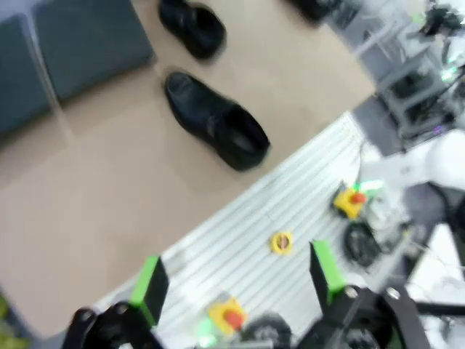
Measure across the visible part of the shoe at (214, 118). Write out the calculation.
Actual span ≈ 9.5 cm
Opposite edges: (200, 137), (230, 99)
Apparent span = √((230 − 200)² + (137 − 99)²) = 48 px
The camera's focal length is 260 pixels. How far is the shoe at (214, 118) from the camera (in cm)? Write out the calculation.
Depth = focal length × actual span ÷ apparent span = 260 × 9.5 ÷ 48 = 51.5 cm
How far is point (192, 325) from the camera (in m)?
0.571
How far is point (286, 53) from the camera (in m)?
0.699
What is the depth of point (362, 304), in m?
0.086
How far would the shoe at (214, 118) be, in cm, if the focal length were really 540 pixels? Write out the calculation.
Depth = focal length × actual span ÷ apparent span = 540 × 9.5 ÷ 48 = 106.9 cm
